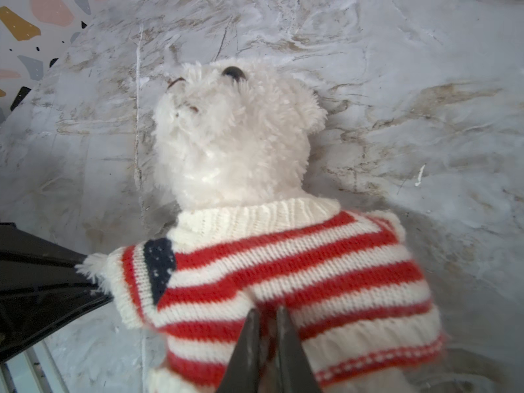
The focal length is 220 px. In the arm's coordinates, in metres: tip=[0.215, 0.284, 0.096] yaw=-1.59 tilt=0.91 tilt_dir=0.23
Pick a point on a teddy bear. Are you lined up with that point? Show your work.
Teddy bear: pixel (264, 246)
Spot straight below the gripper: (267, 319)
Gap right in the picture ≈ -0.003 m
Gap up in the picture ≈ 0.030 m
Picture right, in the arm's axes = (cos(yaw), sin(yaw)) = (cos(-1.59), sin(-1.59)) = (-0.019, -1.000)
Picture up, in the arm's axes = (-sin(yaw), cos(yaw)) = (1.000, -0.019)
Move = gap right · picture right + gap up · picture up = -0.003 · (-0.019, -1.000) + 0.030 · (1.000, -0.019) = (0.030, 0.002) m
Goal = tip + move = (0.215, 0.284) + (0.030, 0.002) = (0.245, 0.286) m
Distance to move = √(0.030² + 0.002²) = 0.030 m
Lined up (within 0.02 m)? 0.030 ≥ 0.02, so no
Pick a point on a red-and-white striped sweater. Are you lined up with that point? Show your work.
Red-and-white striped sweater: pixel (338, 268)
Spot straight below the gripper: (267, 319)
Gap right in the picture ≈ 0.032 m
Gap up in the picture ≈ 0.020 m
Picture right, in the arm's axes = (cos(yaw), sin(yaw)) = (cos(-1.59), sin(-1.59)) = (-0.019, -1.000)
Picture up, in the arm's axes = (-sin(yaw), cos(yaw)) = (1.000, -0.019)
Move = gap right · picture right + gap up · picture up = 0.032 · (-0.019, -1.000) + 0.020 · (1.000, -0.019) = (0.019, -0.032) m
Goal = tip + move = (0.215, 0.284) + (0.019, -0.032) = (0.234, 0.252) m
Distance to move = √(0.019² + (-0.032)²) = 0.037 m
Lined up (within 0.02 m)? 0.037 ≥ 0.02, so no
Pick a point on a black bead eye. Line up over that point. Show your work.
Black bead eye: pixel (233, 71)
Spot straight below the gripper: (267, 319)
Gap right in the picture ≈ -0.022 m
Gap up in the picture ≈ 0.142 m
Picture right, in the arm's axes = (cos(yaw), sin(yaw)) = (cos(-1.59), sin(-1.59)) = (-0.019, -1.000)
Picture up, in the arm's axes = (-sin(yaw), cos(yaw)) = (1.000, -0.019)
Move = gap right · picture right + gap up · picture up = -0.022 · (-0.019, -1.000) + 0.142 · (1.000, -0.019) = (0.142, 0.019) m
Goal = tip + move = (0.215, 0.284) + (0.142, 0.019) = (0.357, 0.303) m
Distance to move = √(0.142² + 0.019²) = 0.143 m
Lined up before moving (within 0.02 m)? 0.143 ≥ 0.02, so no
